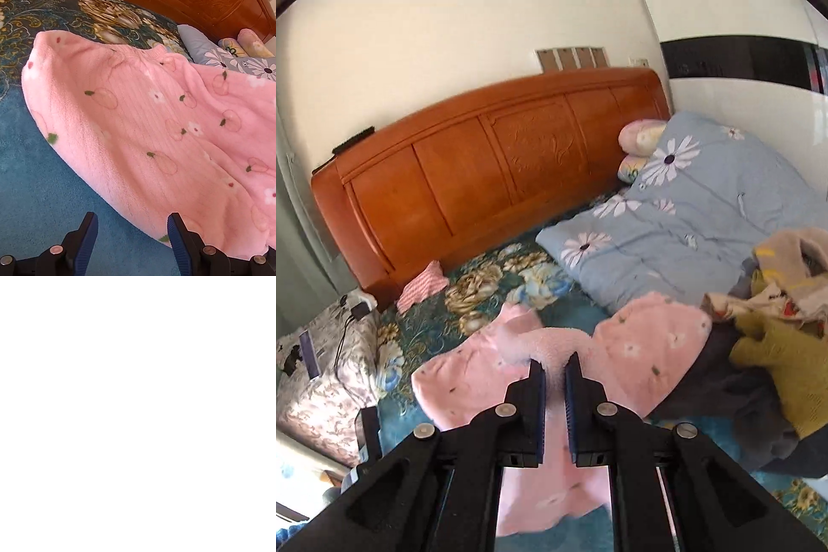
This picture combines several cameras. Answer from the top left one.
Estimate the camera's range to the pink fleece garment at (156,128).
The camera is 252 mm from the pink fleece garment at (156,128).
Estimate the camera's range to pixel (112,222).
The camera is 163 mm from pixel (112,222).
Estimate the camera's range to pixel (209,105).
The camera is 326 mm from pixel (209,105).
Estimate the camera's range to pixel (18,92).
The camera is 168 mm from pixel (18,92).
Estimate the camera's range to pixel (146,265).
The camera is 158 mm from pixel (146,265).
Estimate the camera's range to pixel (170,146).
The camera is 246 mm from pixel (170,146).
